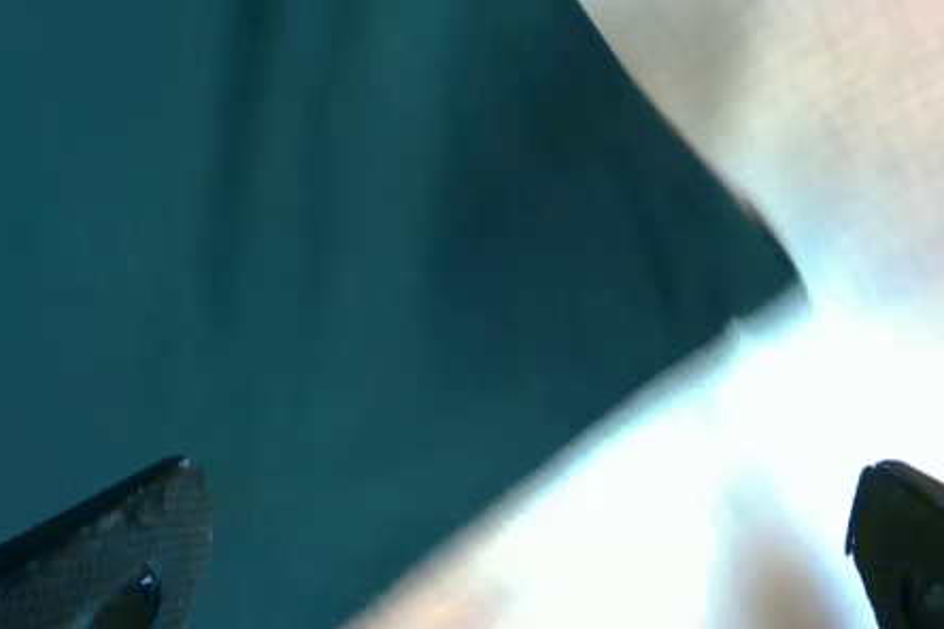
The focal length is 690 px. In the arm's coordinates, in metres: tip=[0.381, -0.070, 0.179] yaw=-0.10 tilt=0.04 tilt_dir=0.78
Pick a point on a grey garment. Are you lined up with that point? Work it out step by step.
Grey garment: pixel (302, 232)
Going straight down, the gripper lands at: (519, 148)
Offset right in the picture ~ -0.088 m
Offset up in the picture ~ -0.036 m
Picture right, in the arm's axes = (cos(yaw), sin(yaw)) = (cos(-0.10), sin(-0.10)) = (0.995, -0.100)
Picture up, in the arm's axes = (-sin(yaw), cos(yaw)) = (0.100, 0.995)
Move = offset right * picture right + offset up * picture up = -0.088 * (0.995, -0.100) + (-0.036) * (0.100, 0.995) = (-0.091, -0.027) m
Goal = tip + move = (0.381, -0.070) + (-0.091, -0.027) = (0.290, -0.097) m
Distance to move = sqrt((-0.091)**2 + (-0.027)**2) = 0.095 m
Lined up (within 0.02 m)? 0.095 >= 0.02, so no
